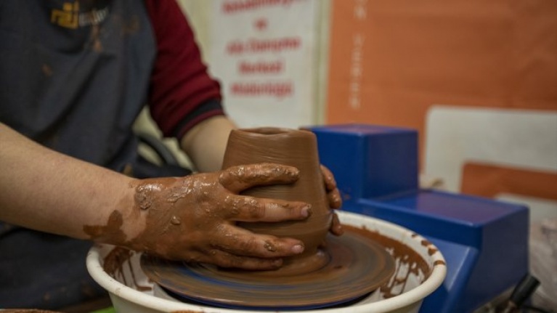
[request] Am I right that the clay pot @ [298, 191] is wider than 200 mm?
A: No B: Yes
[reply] A
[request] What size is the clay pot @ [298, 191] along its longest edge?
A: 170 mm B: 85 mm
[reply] A
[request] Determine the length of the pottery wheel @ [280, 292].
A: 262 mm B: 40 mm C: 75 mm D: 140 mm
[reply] A
